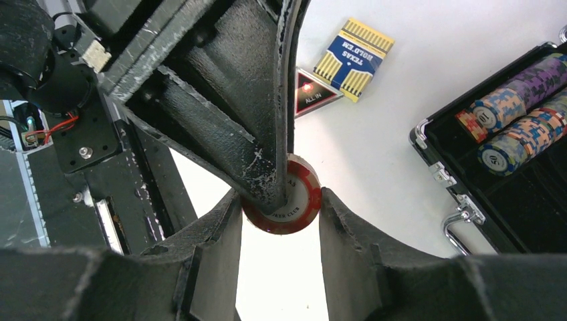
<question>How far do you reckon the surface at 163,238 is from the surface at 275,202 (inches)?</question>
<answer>Around 9.6 inches, point to point.</answer>
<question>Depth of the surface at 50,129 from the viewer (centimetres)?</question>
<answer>Somewhere near 34.9 centimetres.</answer>
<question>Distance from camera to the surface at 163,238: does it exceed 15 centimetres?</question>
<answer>yes</answer>
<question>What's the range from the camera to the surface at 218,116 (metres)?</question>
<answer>It's 0.108 metres away.</answer>
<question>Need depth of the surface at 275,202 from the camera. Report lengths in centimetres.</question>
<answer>I'd say 13.0 centimetres.</answer>
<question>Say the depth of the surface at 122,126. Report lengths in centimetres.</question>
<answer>It's 35.6 centimetres away.</answer>
